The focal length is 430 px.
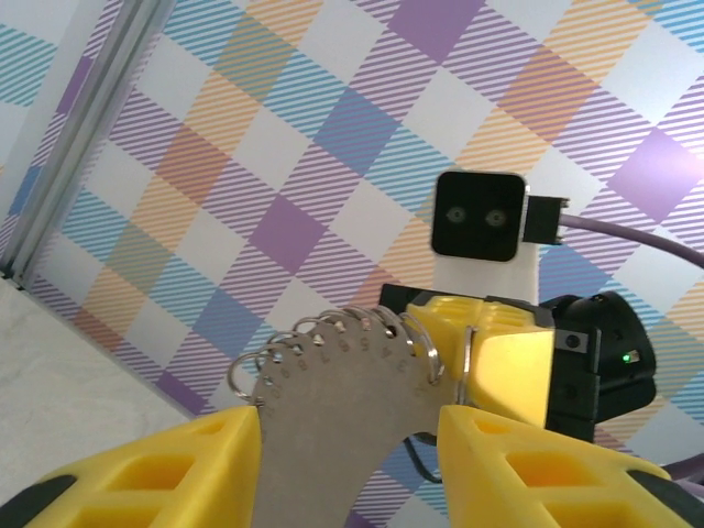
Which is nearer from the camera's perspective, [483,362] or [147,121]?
[483,362]

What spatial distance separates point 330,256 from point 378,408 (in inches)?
19.70

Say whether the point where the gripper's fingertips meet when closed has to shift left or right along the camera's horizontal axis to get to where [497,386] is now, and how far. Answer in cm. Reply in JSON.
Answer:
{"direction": "right", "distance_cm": 4.2}

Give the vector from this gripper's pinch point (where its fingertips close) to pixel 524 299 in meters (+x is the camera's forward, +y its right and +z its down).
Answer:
(0.101, 0.080, -0.020)

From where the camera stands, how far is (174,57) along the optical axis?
24.11 inches

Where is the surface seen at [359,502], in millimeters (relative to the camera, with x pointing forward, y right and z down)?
(694, 22, 383)

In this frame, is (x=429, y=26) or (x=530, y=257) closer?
(x=530, y=257)

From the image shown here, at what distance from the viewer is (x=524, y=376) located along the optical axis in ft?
0.419

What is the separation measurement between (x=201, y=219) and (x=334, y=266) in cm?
21.5

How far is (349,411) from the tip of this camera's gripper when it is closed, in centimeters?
4.9

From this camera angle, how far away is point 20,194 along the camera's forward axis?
63.1 centimetres

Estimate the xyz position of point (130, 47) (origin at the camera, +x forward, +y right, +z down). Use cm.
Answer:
(59.4, -29.9, -30.3)

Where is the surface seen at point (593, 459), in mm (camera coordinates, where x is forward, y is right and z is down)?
(67, 39, 30)

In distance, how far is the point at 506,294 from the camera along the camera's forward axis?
198 mm

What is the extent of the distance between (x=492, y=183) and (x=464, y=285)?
0.049 meters

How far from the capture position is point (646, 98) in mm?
526

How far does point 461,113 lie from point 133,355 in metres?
0.631

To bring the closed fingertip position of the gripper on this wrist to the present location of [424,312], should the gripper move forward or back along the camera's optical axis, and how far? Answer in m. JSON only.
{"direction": "forward", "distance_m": 0.048}

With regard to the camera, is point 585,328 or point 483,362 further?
point 585,328

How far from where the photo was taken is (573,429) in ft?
0.577

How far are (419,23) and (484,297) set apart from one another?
481mm

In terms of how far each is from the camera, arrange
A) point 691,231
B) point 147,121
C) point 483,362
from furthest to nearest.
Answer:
point 147,121, point 691,231, point 483,362

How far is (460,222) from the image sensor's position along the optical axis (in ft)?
0.672

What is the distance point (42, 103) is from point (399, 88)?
47.5cm

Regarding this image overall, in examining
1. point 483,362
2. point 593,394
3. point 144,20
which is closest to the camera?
point 483,362

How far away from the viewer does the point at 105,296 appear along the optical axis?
27.65 inches

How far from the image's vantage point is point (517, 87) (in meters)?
0.548
